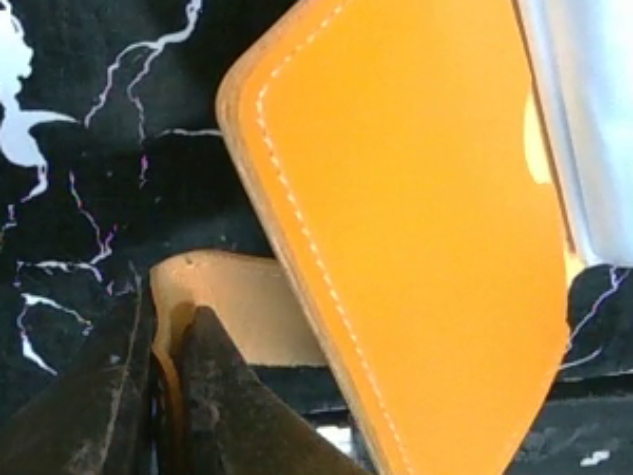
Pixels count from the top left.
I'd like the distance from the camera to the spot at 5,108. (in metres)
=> 0.149 m
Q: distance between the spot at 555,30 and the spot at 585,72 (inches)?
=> 0.4 in
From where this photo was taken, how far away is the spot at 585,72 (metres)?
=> 0.162 m
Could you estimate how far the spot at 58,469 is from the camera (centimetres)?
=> 7.9 cm
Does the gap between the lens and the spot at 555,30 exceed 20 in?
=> Nope
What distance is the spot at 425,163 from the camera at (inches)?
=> 5.4 in
